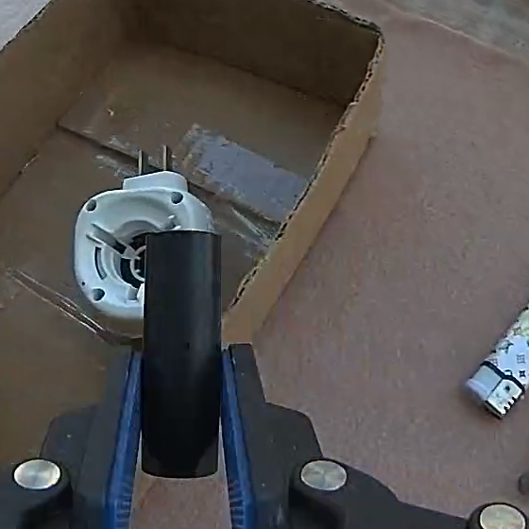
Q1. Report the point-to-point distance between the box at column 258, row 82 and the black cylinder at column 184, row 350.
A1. roughly 22.4 cm

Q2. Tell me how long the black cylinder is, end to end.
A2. roughly 5.1 cm

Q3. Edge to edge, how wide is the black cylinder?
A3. roughly 1.6 cm

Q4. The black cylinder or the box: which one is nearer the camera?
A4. the black cylinder

